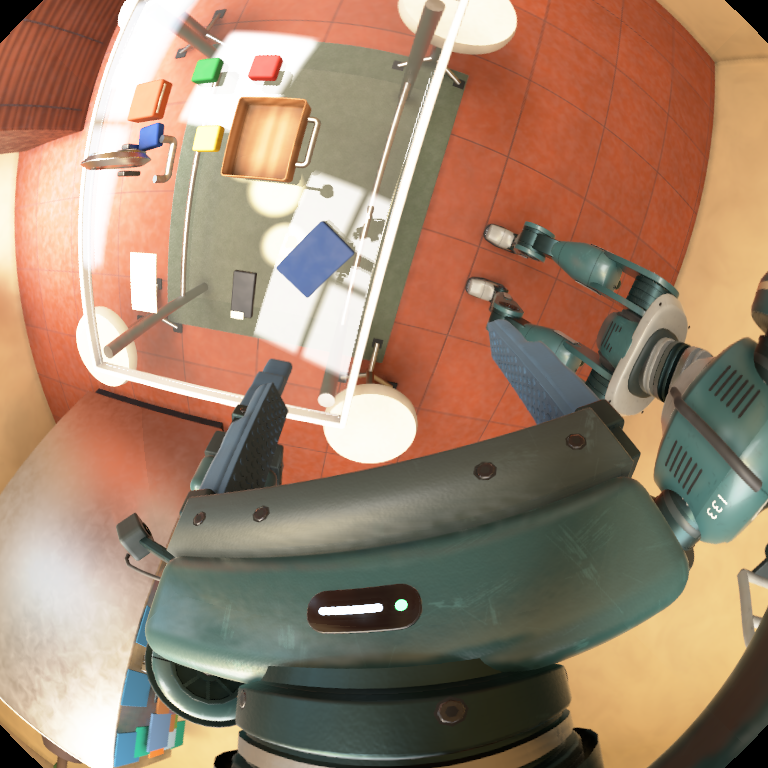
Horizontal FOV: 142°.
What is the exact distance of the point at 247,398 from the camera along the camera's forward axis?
187 mm

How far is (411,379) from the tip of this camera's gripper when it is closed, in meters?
1.443

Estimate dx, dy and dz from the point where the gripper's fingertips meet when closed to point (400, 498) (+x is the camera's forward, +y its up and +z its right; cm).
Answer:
(-9.4, -3.0, 0.5)

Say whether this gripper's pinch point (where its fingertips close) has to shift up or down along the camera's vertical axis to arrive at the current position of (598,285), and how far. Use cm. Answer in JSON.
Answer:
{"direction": "up", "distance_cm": 22.9}

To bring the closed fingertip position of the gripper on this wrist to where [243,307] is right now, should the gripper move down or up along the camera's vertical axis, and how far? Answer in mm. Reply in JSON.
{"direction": "up", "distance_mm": 154}

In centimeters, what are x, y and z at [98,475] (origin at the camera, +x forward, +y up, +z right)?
(103.4, -46.0, -143.4)

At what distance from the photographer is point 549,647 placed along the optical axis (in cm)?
2.7

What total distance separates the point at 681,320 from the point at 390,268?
43.17 inches

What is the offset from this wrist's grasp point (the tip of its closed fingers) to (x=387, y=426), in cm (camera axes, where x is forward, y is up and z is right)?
(97.6, -16.4, 1.4)

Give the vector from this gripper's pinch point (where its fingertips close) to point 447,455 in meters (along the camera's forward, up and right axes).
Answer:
(-0.089, -0.023, 0.015)

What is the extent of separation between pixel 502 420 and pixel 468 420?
22.3 cm

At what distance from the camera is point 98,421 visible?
128.2 centimetres

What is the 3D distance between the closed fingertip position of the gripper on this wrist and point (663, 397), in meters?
0.598

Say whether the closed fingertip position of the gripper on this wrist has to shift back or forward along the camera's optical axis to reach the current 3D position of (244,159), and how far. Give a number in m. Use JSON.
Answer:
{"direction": "forward", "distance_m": 0.286}

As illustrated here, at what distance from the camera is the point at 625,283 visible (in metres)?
1.308

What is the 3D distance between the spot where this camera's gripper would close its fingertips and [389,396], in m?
0.910

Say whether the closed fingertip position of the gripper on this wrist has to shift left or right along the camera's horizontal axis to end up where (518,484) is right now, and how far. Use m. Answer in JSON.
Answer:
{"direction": "right", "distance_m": 0.027}

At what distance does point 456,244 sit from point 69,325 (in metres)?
2.403

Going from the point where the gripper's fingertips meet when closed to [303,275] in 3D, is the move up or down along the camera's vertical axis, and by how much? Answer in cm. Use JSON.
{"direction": "up", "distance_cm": 20.1}

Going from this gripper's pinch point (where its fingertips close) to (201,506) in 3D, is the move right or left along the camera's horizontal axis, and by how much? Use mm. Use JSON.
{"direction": "left", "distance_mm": 48}
